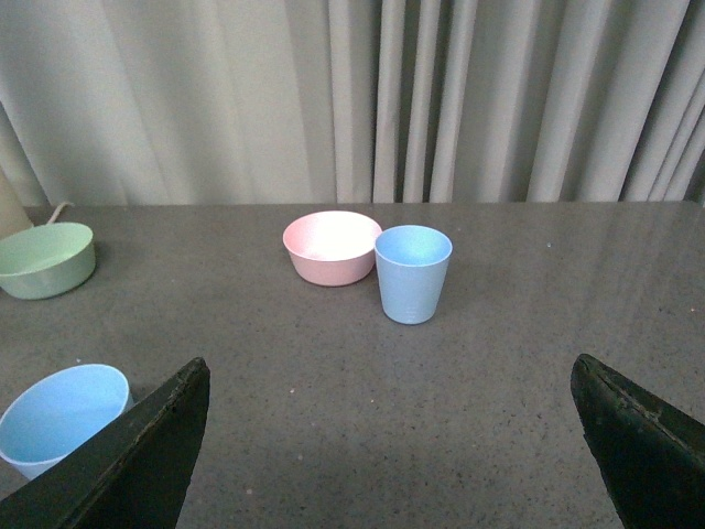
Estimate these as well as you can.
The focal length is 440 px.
required vertical end effector shift to the blue cup seen at x=61, y=417, wrist frame (centimeters; count up as positive) = -18
L/R of the blue cup seen at x=61, y=417 w.r.t. gripper = left
the blue cup seen at x=61, y=417 distance from lens (centimeters) = 32
